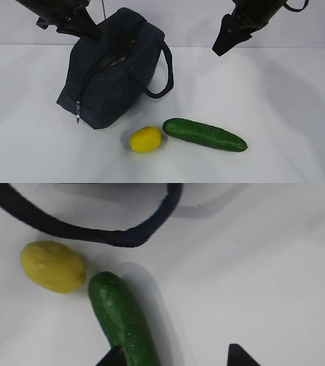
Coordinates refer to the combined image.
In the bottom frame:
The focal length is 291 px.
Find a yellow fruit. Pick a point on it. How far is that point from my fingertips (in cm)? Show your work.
Where the fingertips would meet: pixel (173, 364), depth ≈ 12.1 cm
Yellow fruit: pixel (53, 267), depth ≈ 30.2 cm
Forward = object depth - fingertip depth = 30.2 - 12.1 = 18.1 cm
Right of the fingertips ≈ -12.6 cm
Down from the fingertips ≈ -6.2 cm
Total distance = sqrt(forward^2 + right^2 + down^2) = sqrt(18.1^2 + (-12.6)^2 + (-6.2)^2) = 22.9 cm
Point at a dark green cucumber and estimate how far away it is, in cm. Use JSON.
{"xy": [122, 321], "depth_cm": 28.8}
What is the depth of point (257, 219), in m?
0.306
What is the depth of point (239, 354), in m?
0.106
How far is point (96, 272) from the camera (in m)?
0.333
